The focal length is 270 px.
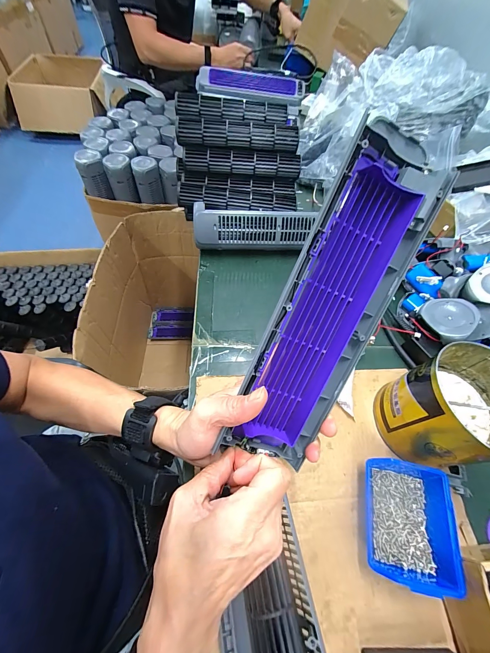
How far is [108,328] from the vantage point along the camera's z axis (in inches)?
30.75

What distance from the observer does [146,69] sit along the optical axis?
3.120 ft

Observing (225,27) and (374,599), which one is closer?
(374,599)

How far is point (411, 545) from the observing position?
29.3cm

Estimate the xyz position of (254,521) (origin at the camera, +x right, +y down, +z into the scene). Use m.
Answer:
(0.006, 0.122, 0.168)

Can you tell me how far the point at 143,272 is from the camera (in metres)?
1.03

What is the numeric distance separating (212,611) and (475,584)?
0.28 metres

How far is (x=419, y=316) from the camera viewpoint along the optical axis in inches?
17.45

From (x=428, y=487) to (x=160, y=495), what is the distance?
30.6cm

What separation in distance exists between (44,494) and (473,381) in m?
0.47

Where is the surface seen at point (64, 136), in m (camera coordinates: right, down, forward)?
(-1.079, -1.138, 1.605)

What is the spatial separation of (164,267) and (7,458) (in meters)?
0.90

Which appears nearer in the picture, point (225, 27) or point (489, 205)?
point (489, 205)

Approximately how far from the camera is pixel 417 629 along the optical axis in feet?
0.89

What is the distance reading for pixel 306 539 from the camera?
0.30 meters

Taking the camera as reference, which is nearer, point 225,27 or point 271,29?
point 271,29

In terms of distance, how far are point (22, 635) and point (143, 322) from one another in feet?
3.27

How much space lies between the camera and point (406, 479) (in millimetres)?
326

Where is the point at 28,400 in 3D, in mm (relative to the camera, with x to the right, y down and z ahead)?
(-229, 79, 285)

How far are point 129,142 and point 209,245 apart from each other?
0.60m

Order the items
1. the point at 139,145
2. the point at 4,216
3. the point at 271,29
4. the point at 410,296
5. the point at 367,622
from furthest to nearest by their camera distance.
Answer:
the point at 4,216
the point at 271,29
the point at 139,145
the point at 410,296
the point at 367,622

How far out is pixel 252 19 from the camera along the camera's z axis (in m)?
1.02

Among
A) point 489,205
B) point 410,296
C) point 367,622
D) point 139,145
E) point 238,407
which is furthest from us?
point 139,145
